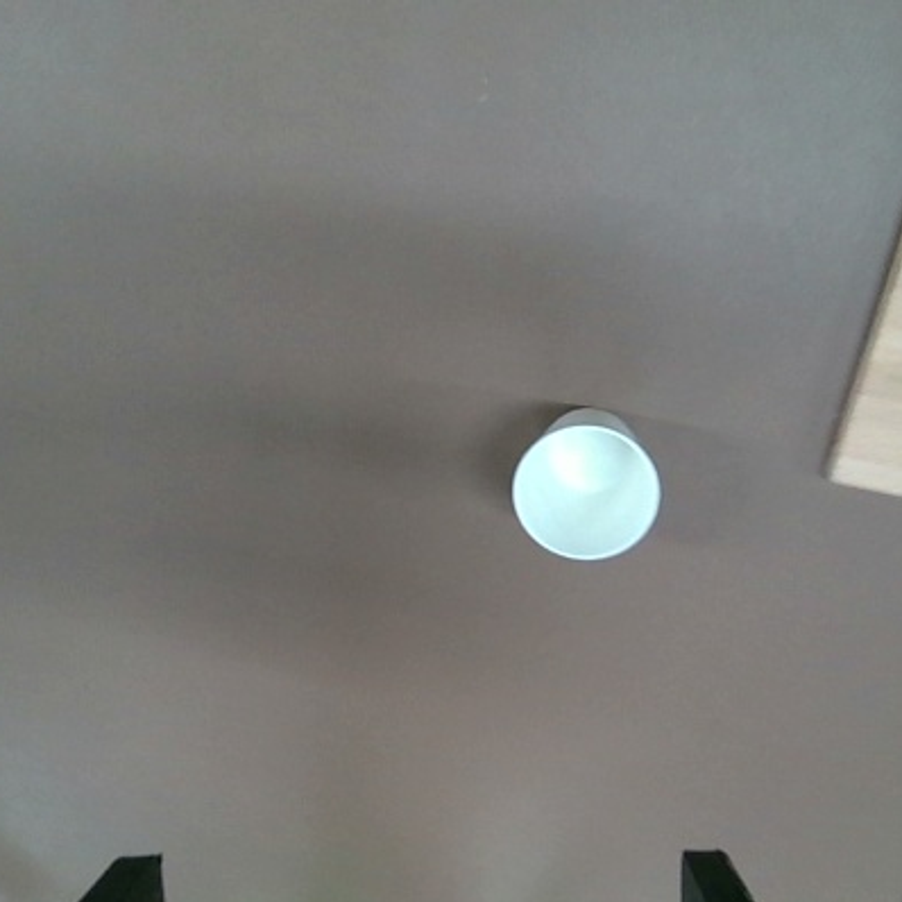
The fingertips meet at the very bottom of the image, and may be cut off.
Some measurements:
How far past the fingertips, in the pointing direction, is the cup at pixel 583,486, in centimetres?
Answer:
About 33.7 centimetres.
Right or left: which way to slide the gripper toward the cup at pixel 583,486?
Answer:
Right.
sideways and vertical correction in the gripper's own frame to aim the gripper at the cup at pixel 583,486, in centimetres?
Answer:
Right 7.1 centimetres, up 5.5 centimetres.
